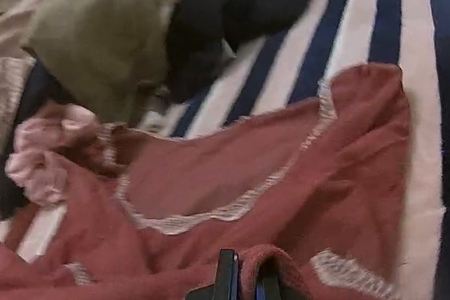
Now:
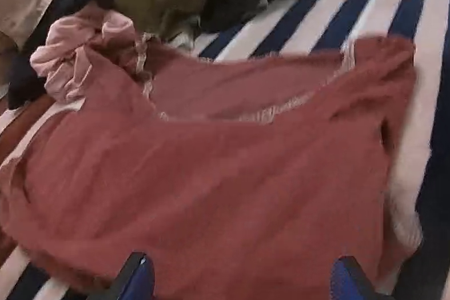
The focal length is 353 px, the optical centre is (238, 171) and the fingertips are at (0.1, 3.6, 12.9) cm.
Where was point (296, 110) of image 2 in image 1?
[276, 189]
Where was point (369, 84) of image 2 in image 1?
[356, 135]
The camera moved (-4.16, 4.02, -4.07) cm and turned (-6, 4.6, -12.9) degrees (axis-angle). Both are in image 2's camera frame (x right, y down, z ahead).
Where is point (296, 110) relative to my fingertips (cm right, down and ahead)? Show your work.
Match in image 1: (276, 189)
Lens distortion: small
Corrected for the turn = (276, 189) rotated by (6, -4.6, 12.9) degrees = (247, 157)
Shift in x = 247 - 296 = -49 px
Pixels from centre = 247 - 238 = 9 px
Depth = (focal length * move right - pixels from centre * move ahead) / shift = (353 * (-4.16) - 9 * (-4.07)) / (-49) = (-1468.48 - (-36.63)) / (-49) = -1431.85 / (-49) = 29.2 cm
Right of the camera = (x - centre x) * depth / focal length = (296 - 238) * 29.2 / 353 = 4.8 cm
Down from the camera = (y - centre y) * depth / focal length = (110 - 171) * 29.2 / 353 = -5.0 cm
From the fingertips = (right, down, depth) - fingertips = (4.8, -5.0, 29.2) - (0.1, 3.6, 12.9) = (4.7, -8.6, 16.3) cm
Between the fingers? no
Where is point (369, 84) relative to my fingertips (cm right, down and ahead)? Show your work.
Match in image 1: (356, 135)
Lens distortion: too large to triangulate
Estimated depth ≈ 27.2 cm
Right of the camera ≈ 10.8 cm
Down from the camera ≈ -7.2 cm
From the fingertips = (right, down, depth) - fingertips = (10.8, -7.2, 27.2) - (0.1, 3.6, 12.9) = (10.7, -10.8, 14.3) cm
Between the fingers? no
